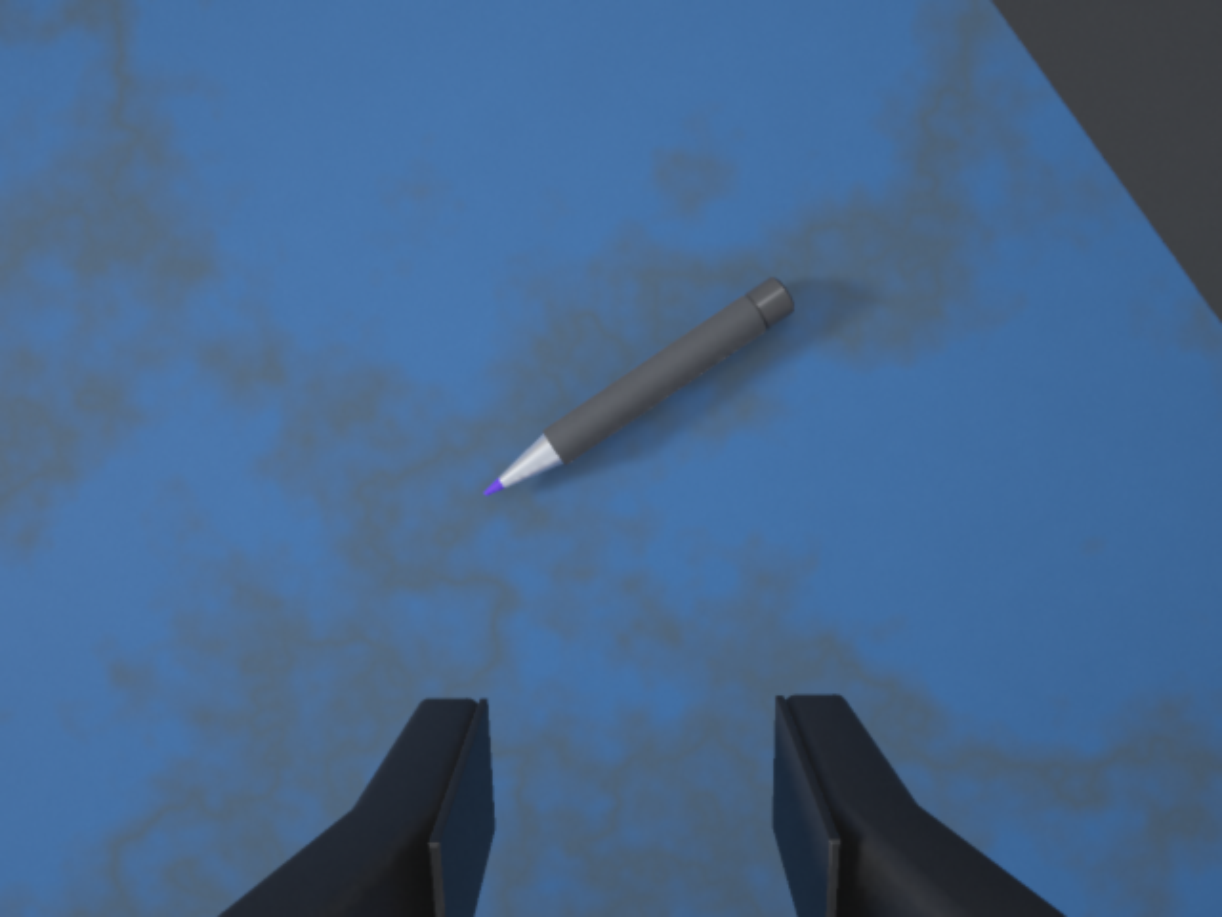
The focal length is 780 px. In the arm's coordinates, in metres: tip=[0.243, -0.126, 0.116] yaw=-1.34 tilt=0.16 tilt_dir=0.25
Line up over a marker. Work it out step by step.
Marker: pixel (653, 381)
Going straight down, the gripper lands at: (630, 586)
Offset right in the image ≈ 0.008 m
Offset up in the image ≈ 0.064 m
Image right, in the arm's axes = (cos(yaw), sin(yaw)) = (cos(-1.34), sin(-1.34)) = (0.229, -0.973)
Image up, in the arm's axes = (-sin(yaw), cos(yaw)) = (0.973, 0.229)
Move = offset right × image right + offset up × image up = 0.008 × (0.229, -0.973) + 0.064 × (0.973, 0.229) = (0.064, 0.007) m
Target = tip + move = (0.243, -0.126) + (0.064, 0.007) = (0.307, -0.119) m
Distance to move = √(0.064² + 0.007²) = 0.064 m
Lined up already (within 0.02 m)? 0.064 ≥ 0.02, so no
